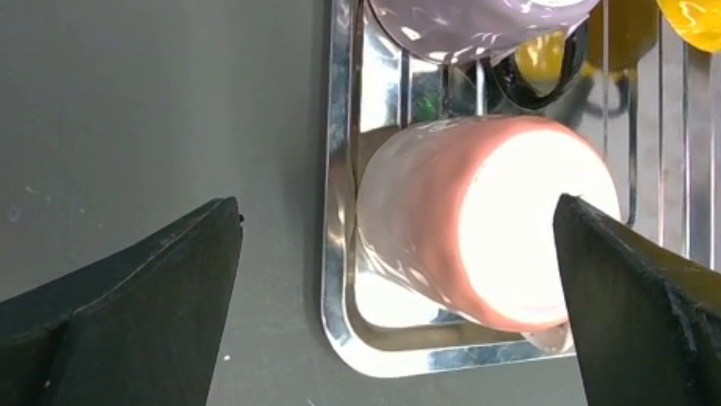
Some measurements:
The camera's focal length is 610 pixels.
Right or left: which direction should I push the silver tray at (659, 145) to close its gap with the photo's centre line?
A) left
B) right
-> A)
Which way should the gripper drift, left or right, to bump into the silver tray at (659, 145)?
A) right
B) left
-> A)
